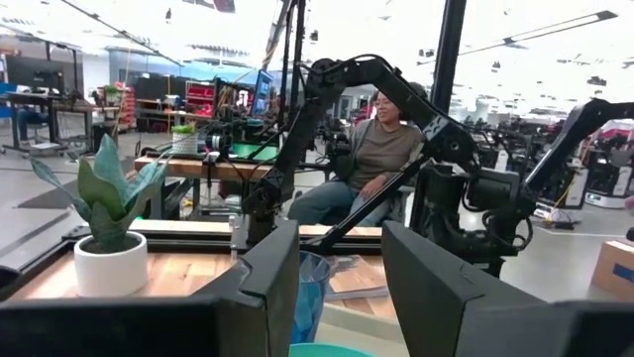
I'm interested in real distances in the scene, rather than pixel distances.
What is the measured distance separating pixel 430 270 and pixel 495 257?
83.9cm

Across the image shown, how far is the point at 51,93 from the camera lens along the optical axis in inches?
181.11

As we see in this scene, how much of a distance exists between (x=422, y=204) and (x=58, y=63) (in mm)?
5797

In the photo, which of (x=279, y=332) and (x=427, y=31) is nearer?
(x=279, y=332)

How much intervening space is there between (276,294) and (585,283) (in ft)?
11.56

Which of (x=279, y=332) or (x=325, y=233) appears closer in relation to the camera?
(x=279, y=332)

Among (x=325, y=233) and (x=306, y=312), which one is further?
(x=325, y=233)

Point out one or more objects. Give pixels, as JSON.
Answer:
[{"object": "seated person", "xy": [381, 158]}]

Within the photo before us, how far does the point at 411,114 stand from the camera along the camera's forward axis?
60.1cm

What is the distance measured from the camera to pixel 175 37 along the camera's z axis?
4452mm

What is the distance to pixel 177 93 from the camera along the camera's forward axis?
15.317ft

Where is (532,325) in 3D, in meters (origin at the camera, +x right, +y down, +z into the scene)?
(0.028, 0.019, 0.042)

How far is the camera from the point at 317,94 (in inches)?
23.40

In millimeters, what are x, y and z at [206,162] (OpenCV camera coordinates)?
(-575, -97, 1634)

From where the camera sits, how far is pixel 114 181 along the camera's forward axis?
1.508 feet

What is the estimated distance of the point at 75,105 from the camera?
15.471 feet

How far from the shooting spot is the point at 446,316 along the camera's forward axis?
65mm

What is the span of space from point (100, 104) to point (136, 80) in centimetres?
66.2
